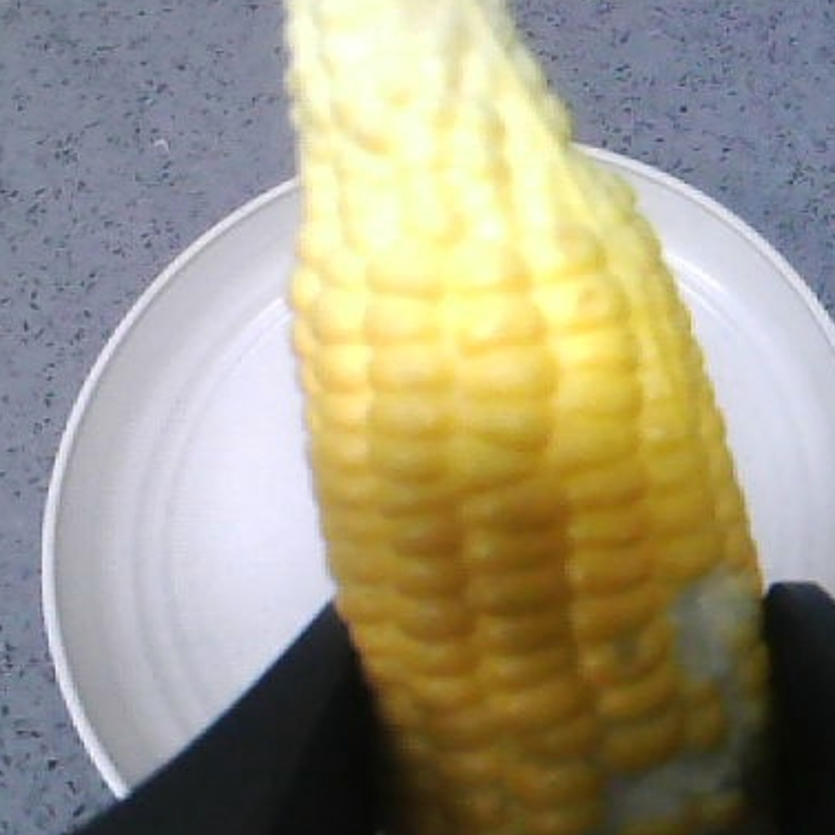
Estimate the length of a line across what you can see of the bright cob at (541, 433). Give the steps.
Actual size: about 3.7 cm
Edges: (316, 475), (714, 402)
Apparent size = sqrt((714 - 316)^2 + (475 - 402)^2) = 405 px
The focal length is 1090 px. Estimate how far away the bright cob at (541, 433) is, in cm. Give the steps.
Depth = focal length * actual size / apparent size = 1090 * 3.7 / 405 = 10.0 cm
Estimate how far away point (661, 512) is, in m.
0.096
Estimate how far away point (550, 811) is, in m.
0.095
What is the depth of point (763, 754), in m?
0.084
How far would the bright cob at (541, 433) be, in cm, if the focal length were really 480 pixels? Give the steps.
Depth = focal length * actual size / apparent size = 480 * 3.7 / 405 = 4.4 cm
